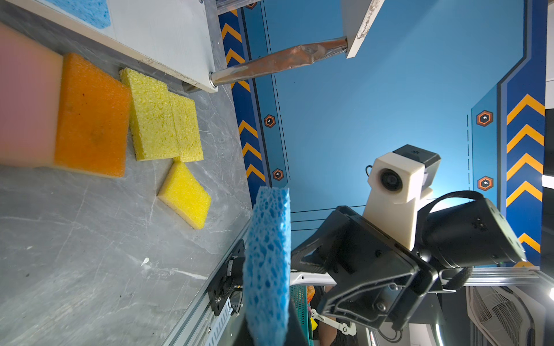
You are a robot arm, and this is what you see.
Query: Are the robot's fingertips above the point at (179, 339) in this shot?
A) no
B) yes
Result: B
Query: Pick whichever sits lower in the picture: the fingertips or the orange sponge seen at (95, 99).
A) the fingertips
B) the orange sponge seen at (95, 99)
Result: A
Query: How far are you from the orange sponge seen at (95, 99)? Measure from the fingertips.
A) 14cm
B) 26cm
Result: B
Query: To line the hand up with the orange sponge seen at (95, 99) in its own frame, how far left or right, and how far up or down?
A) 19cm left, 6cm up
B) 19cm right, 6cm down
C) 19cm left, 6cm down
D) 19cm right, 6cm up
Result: A
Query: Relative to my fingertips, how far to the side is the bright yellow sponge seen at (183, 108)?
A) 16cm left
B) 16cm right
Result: A
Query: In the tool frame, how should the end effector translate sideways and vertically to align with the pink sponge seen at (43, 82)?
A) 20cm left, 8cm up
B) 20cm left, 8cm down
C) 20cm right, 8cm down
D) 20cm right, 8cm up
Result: A
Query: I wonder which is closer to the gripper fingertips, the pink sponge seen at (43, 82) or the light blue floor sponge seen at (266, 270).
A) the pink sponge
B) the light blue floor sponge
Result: B
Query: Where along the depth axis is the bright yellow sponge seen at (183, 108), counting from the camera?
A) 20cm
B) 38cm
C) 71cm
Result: B
